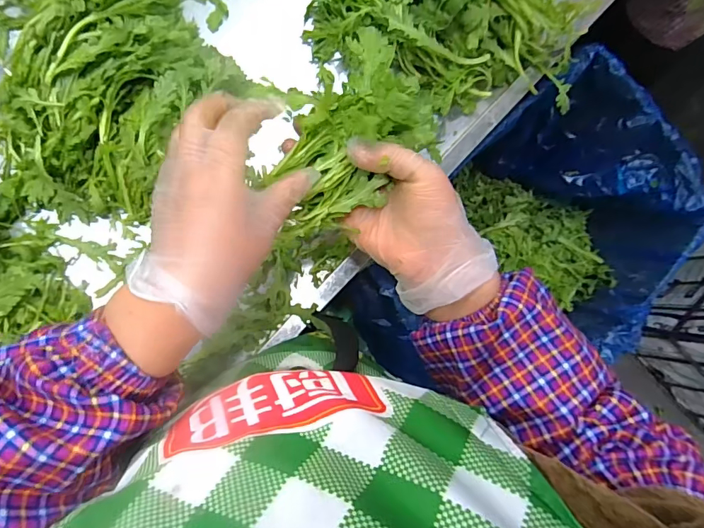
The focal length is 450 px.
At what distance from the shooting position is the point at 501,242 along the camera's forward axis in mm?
738

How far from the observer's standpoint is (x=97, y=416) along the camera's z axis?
23.0cm

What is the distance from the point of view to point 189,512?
0.196 metres

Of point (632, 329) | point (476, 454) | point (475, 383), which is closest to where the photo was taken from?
point (476, 454)

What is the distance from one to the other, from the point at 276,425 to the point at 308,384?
3.5cm

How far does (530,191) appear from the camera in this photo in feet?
2.614

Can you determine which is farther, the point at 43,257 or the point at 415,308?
the point at 43,257

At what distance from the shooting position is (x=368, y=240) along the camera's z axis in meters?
0.333

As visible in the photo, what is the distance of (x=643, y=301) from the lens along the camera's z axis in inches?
24.06

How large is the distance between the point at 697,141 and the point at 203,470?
198.7cm

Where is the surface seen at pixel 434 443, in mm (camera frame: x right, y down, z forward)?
(40, 90, 237)

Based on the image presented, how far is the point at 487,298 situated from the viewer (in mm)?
322

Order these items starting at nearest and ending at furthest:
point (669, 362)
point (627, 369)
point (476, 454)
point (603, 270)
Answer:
1. point (476, 454)
2. point (603, 270)
3. point (669, 362)
4. point (627, 369)

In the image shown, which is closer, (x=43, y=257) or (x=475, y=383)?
(x=475, y=383)

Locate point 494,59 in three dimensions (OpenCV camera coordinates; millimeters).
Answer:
(151, -222, 483)

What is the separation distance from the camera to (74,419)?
0.757 ft

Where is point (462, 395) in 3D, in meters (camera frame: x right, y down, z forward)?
(0.076, 0.091, 0.328)

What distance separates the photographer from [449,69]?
48.1cm

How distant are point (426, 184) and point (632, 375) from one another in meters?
1.508

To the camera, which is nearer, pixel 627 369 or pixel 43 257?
pixel 43 257

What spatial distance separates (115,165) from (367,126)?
0.268 metres

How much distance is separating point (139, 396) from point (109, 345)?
34mm

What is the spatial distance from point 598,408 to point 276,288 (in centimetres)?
28.8
